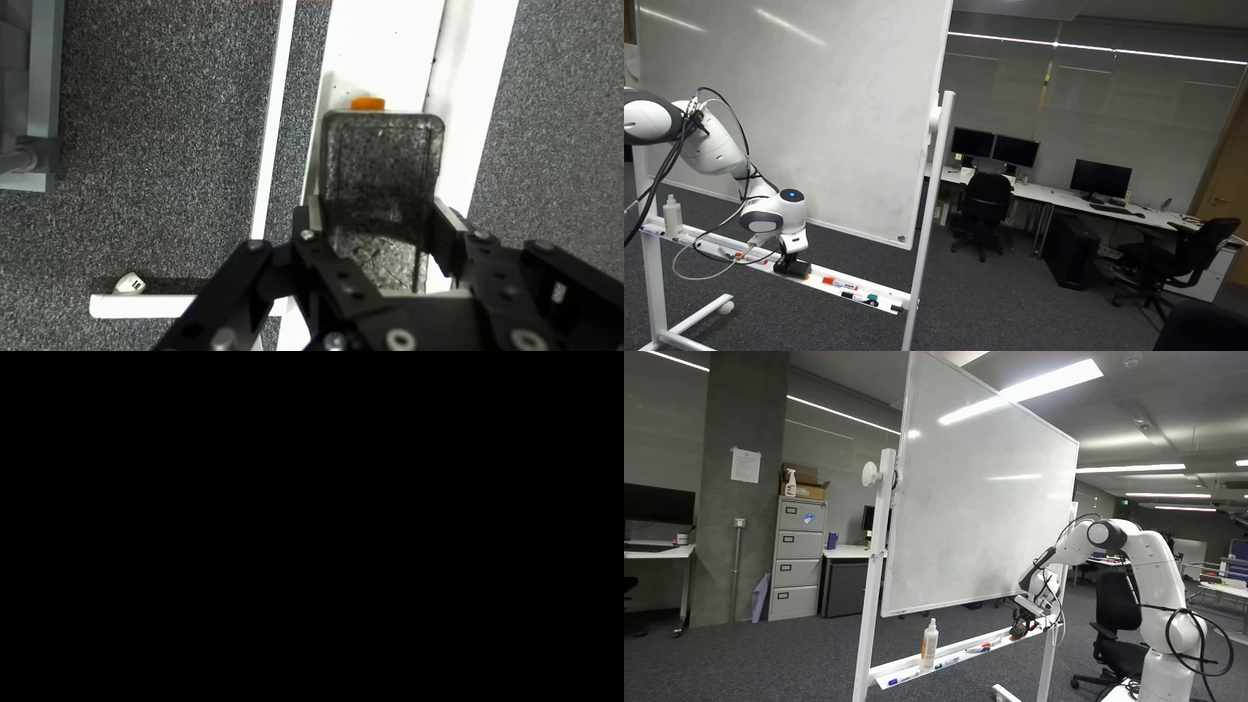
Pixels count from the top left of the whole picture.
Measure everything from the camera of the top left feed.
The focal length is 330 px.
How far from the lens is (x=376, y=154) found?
0.15 metres

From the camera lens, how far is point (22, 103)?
0.73 meters

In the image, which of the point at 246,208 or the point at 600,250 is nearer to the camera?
the point at 246,208

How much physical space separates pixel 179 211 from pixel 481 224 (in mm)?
1034

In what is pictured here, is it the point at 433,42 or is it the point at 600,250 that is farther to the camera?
the point at 600,250

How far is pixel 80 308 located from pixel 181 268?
0.911 ft

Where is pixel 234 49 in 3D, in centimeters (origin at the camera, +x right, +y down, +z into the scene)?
(-19.0, -33.2, 88.6)

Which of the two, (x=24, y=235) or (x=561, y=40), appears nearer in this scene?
(x=24, y=235)

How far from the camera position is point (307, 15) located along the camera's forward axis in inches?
36.14

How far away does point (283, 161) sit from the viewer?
975 millimetres

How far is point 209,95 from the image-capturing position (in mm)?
889

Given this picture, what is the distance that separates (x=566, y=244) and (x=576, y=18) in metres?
0.85

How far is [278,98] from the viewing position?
32.12 inches

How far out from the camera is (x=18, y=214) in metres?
0.82

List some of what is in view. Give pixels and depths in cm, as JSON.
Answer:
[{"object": "dark block", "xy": [383, 160], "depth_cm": 15.0}, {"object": "tray", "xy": [385, 48], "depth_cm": 18.4}]

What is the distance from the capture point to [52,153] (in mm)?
746

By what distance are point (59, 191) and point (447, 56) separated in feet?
3.15

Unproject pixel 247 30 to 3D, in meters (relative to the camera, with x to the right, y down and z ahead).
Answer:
(-0.157, -0.383, 0.885)
